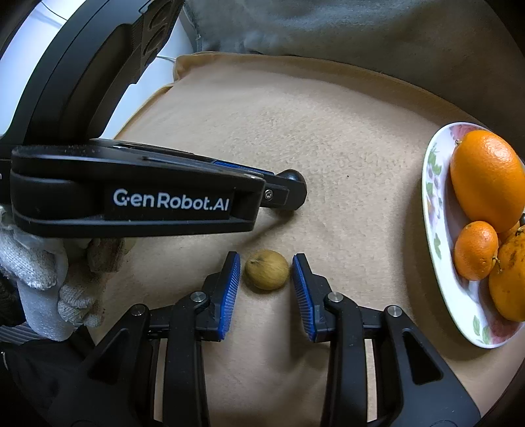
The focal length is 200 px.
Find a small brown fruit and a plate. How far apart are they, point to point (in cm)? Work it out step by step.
Small brown fruit: at (267, 270), depth ≈ 11.2 cm
Plate: at (435, 249), depth ≈ 7.9 cm
Offset across the image ≈ 9.3 cm
Depth offset = 11.2 − 7.9 = 3.3 cm
Straight-line distance = √(offset across the image² + depth offset²) = √(9.3² + 3.3²) = 9.9 cm
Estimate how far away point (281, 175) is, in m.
0.136
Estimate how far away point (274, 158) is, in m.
0.170
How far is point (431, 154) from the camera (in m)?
0.100
